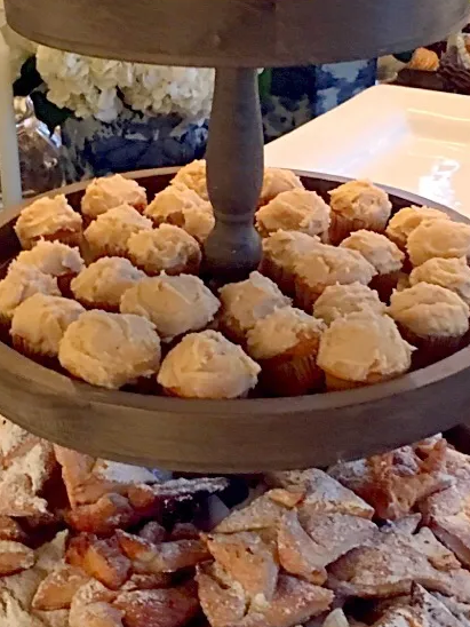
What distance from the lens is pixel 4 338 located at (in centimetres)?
64

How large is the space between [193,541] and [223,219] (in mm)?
226

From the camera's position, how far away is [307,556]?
67 centimetres

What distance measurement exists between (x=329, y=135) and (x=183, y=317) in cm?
76

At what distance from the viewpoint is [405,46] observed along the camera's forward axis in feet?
1.73

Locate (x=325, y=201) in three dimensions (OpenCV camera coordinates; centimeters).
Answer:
(8, -9, 84)

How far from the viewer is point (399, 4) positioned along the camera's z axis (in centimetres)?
51

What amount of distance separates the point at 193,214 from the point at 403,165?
678 mm

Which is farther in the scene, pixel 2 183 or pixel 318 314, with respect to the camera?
pixel 2 183

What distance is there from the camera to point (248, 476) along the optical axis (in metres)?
0.76

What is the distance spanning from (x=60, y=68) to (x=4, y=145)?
11cm

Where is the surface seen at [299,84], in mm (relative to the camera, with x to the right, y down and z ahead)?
(94, -337, 1453)

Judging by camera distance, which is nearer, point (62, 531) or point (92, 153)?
point (62, 531)

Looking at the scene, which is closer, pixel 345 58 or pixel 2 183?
pixel 345 58

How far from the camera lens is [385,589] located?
2.25 feet

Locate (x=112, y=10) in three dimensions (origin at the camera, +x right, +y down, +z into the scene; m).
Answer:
(-0.06, -0.15, 0.50)

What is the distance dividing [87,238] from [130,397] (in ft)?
0.74

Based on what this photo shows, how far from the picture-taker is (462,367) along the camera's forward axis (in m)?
0.57

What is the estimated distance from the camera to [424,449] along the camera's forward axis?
2.63 feet

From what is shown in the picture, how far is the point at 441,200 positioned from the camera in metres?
1.25

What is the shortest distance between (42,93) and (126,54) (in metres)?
0.79

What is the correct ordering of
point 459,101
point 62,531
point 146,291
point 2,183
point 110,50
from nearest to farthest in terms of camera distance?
point 110,50, point 146,291, point 62,531, point 2,183, point 459,101

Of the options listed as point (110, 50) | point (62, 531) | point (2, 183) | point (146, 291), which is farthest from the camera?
point (2, 183)
